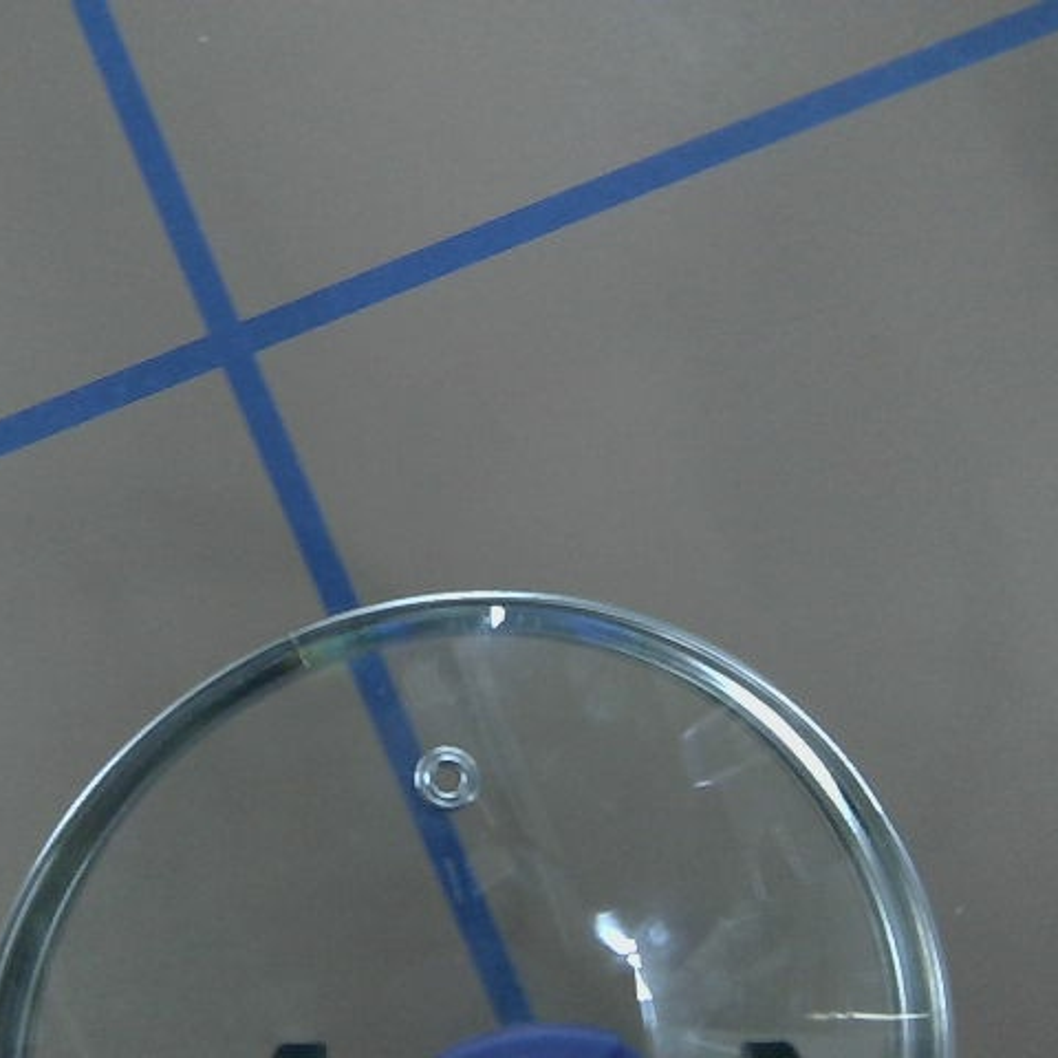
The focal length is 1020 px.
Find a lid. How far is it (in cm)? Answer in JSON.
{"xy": [481, 825], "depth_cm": 27.7}
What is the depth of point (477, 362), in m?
0.30
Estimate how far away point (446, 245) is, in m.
0.30
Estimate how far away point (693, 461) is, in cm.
29.9
